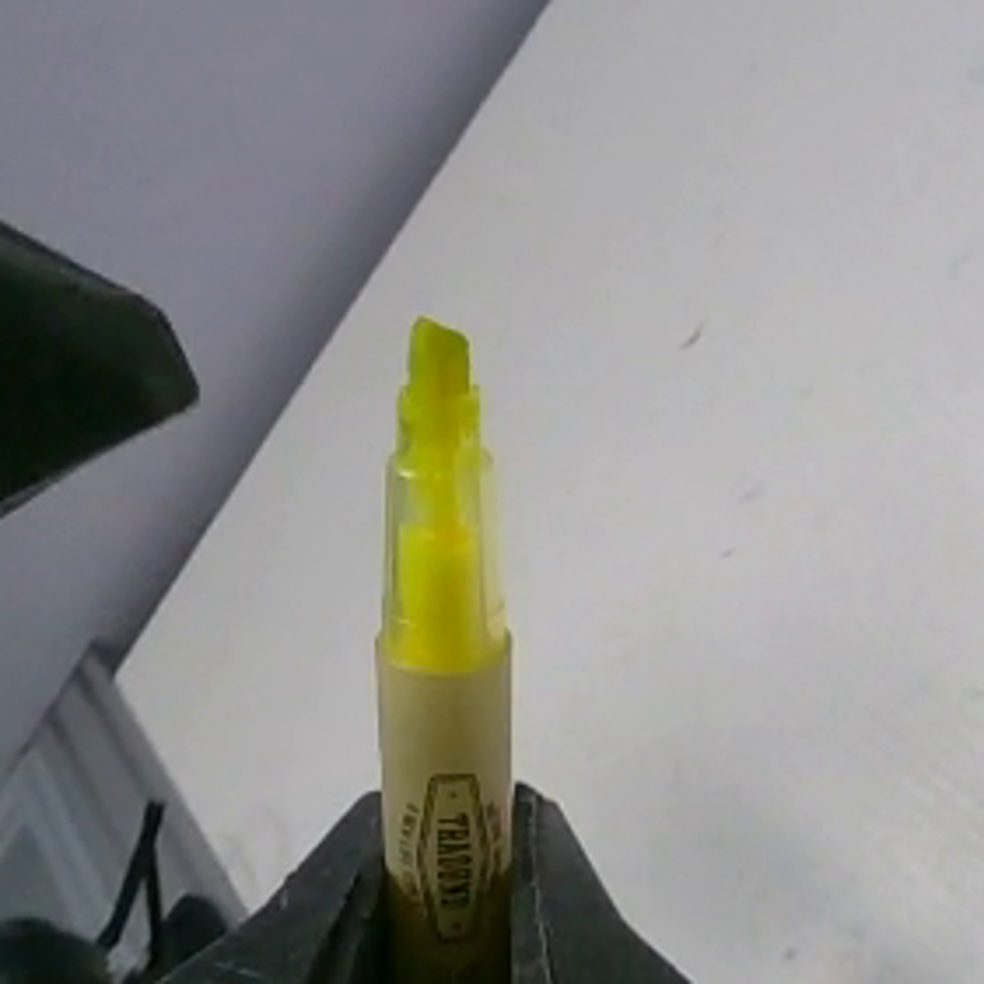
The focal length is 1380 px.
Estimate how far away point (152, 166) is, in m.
0.637
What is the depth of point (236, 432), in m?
0.733
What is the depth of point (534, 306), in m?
0.606
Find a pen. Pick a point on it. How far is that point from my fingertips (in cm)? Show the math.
Where the fingertips would meet: at (458, 829), depth ≈ 14.9 cm
Pen: at (446, 639), depth ≈ 10.6 cm
Ahead = object depth − fingertip depth = 10.6 − 14.9 = -4.3 cm
Right of the fingertips ≈ 0.1 cm
Down from the fingertips ≈ -2.0 cm
Total distance = √(ahead² + right² + down²) = √((-4.3)² + 0.1² + (-2.0)²) = 4.7 cm
